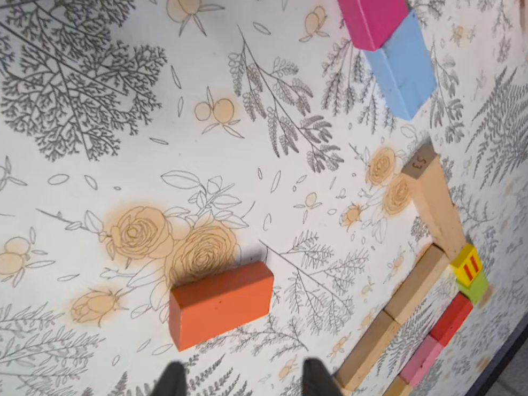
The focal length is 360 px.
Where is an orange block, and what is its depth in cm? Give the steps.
Pixel: (220, 305)
Opposite edges: (209, 273), (232, 330)
Apparent span = √((232 - 209)² + (330 - 273)²) = 61 px
Actual span ≈ 3.4 cm
Depth = focal length · actual span / apparent span = 360 · 3.4 / 61 = 20.1 cm
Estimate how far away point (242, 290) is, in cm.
20.2
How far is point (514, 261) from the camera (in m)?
0.518
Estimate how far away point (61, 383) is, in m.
0.179
